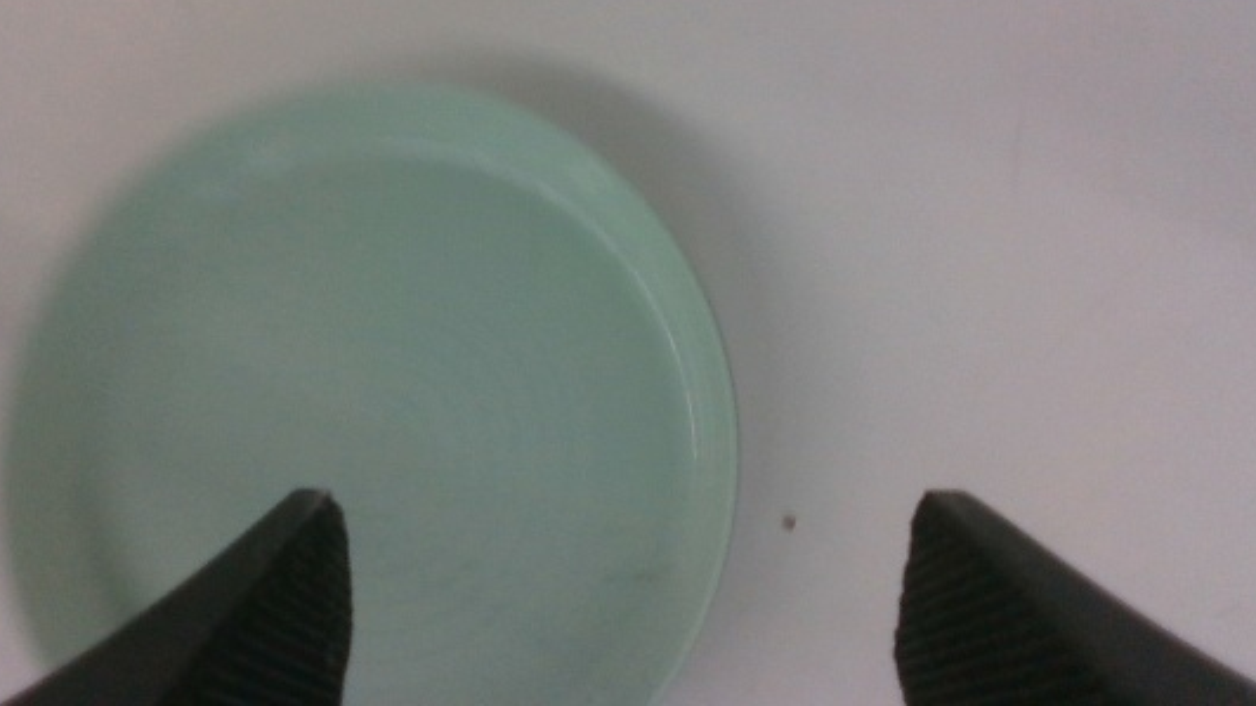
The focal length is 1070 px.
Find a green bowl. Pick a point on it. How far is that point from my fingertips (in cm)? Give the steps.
Where the fingertips would meet: at (629, 563), depth ~ 11.9 cm
Green bowl: at (369, 400), depth ~ 29.1 cm
Ahead = object depth - fingertip depth = 29.1 - 11.9 = 17.2 cm
Right of the fingertips ~ -6.1 cm
Down from the fingertips ~ 0.1 cm
Distance = sqrt(ahead**2 + right**2 + down**2) = sqrt(17.2**2 + (-6.1)**2 + 0.1**2) = 18.2 cm
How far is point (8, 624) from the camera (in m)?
0.304
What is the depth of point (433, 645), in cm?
27.5
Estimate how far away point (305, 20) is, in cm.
32.1
